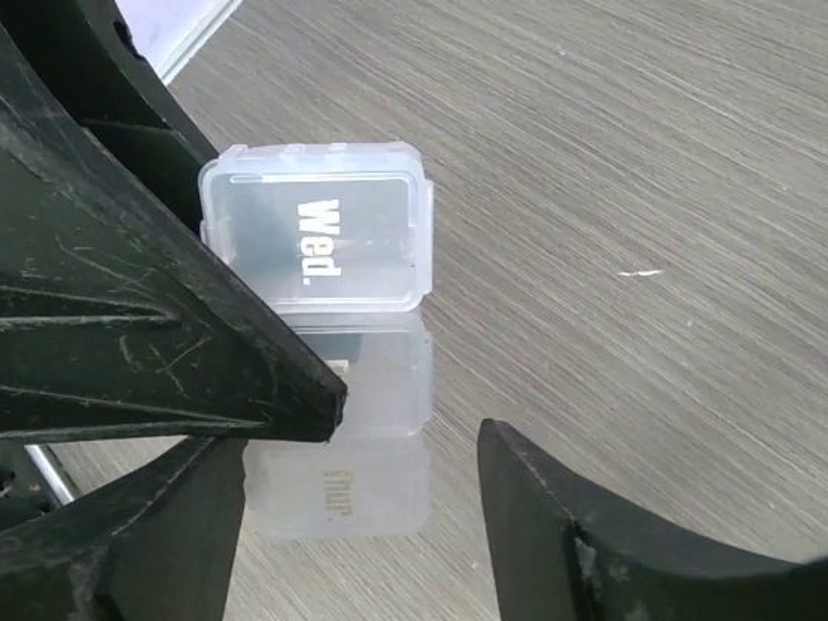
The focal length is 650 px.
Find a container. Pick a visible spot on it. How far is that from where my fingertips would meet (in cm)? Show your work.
Where the fingertips would meet: at (358, 433), depth ≈ 14.9 cm
Container: at (317, 227), depth ≈ 11.1 cm
Forward = object depth - fingertip depth = 11.1 - 14.9 = -3.8 cm
Right of the fingertips ≈ -0.6 cm
Down from the fingertips ≈ -4.0 cm
Distance = √(forward² + right² + down²) = √((-3.8)² + (-0.6)² + (-4.0)²) = 5.5 cm
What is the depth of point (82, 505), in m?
0.092
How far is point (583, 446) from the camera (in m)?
0.378
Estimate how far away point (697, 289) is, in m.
0.381
